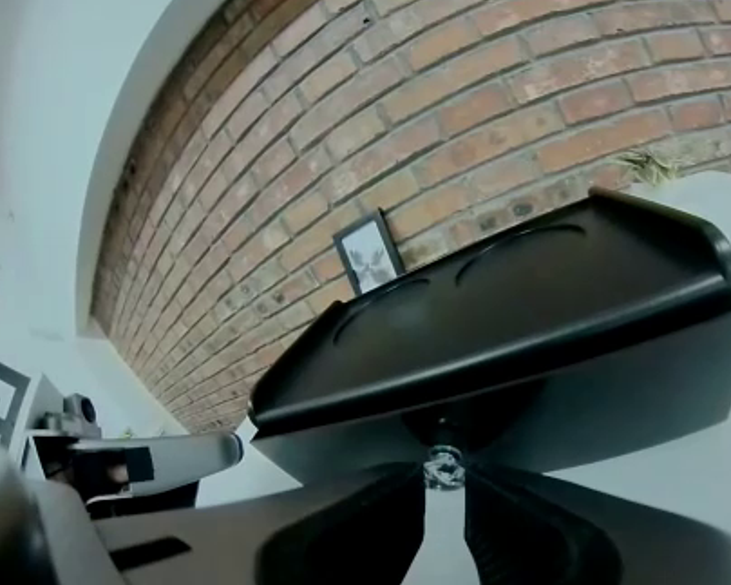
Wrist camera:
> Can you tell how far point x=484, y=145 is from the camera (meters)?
0.376
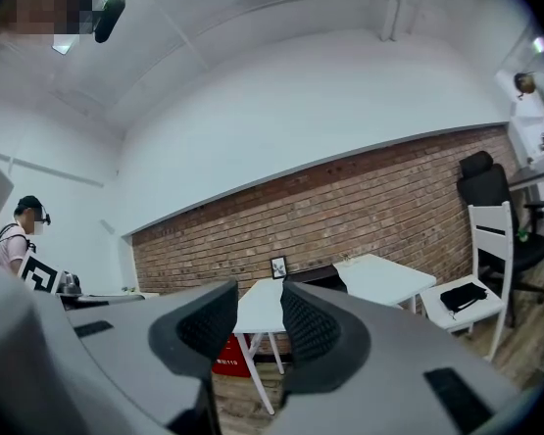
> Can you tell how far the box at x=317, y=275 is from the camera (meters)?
0.616
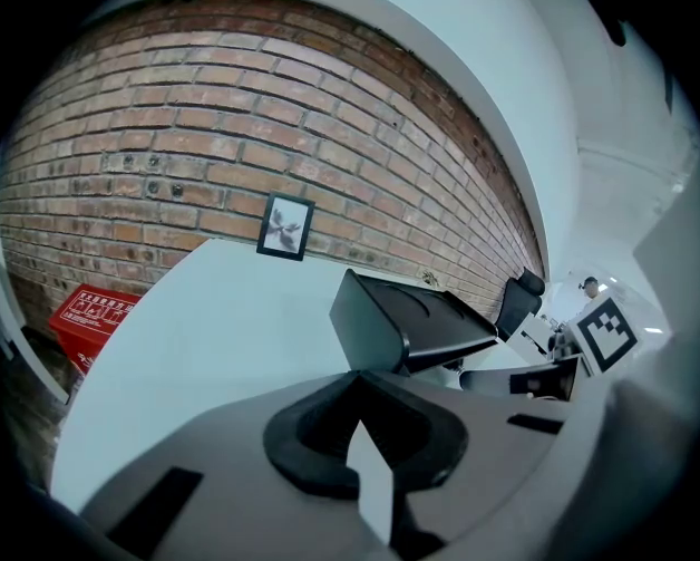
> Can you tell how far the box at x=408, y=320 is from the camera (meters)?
0.173
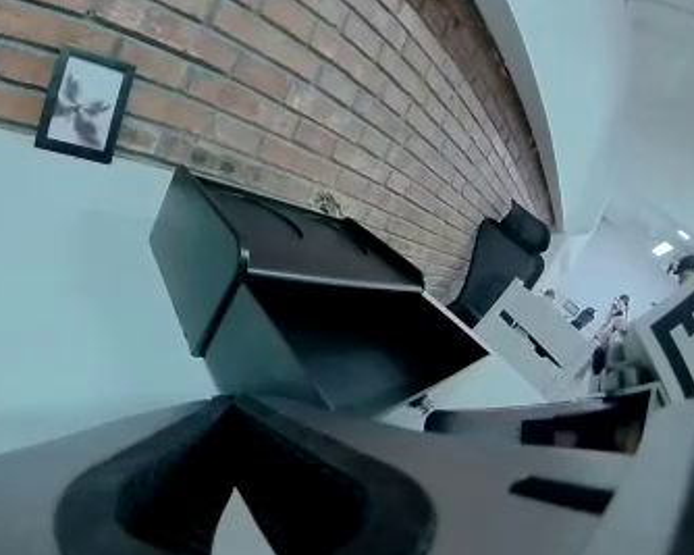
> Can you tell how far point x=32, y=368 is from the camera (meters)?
0.099
